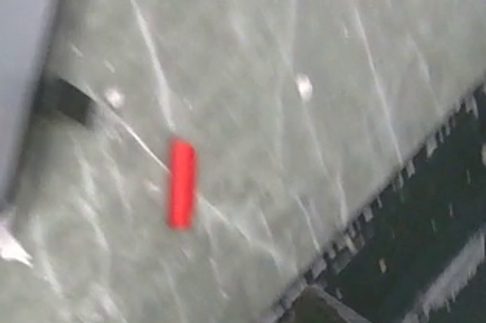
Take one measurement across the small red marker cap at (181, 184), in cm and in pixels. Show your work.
True size ≈ 4.3 cm
Edges: (181, 140), (181, 229)
Size in pixels = 229 - 140 = 89 px
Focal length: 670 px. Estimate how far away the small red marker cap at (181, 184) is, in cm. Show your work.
Depth = focal length · true size / size in pixels = 670 · 4.3 / 89 = 32.4 cm
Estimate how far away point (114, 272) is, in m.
0.322
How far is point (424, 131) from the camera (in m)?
0.386
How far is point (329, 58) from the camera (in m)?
0.366
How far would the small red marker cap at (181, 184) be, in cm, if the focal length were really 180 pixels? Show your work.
Depth = focal length · true size / size in pixels = 180 · 4.3 / 89 = 8.7 cm
